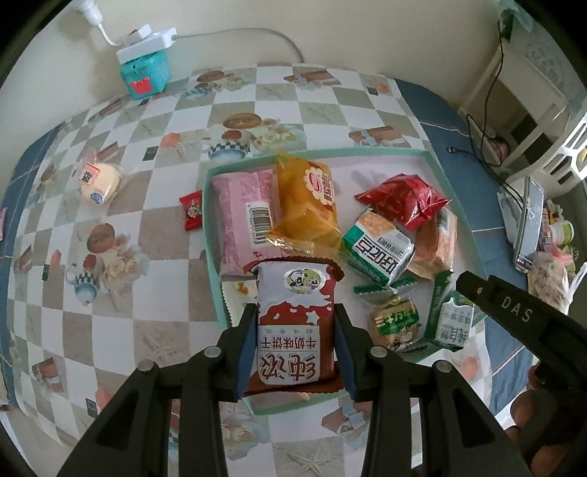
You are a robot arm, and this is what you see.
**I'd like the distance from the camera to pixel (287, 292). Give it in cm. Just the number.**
10.6

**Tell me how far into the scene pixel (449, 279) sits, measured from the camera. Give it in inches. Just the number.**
6.8

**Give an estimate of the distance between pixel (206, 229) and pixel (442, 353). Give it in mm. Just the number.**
281

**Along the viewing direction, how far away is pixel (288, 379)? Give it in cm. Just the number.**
9.6

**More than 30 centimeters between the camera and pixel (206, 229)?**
no

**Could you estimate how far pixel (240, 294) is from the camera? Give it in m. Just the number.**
0.185

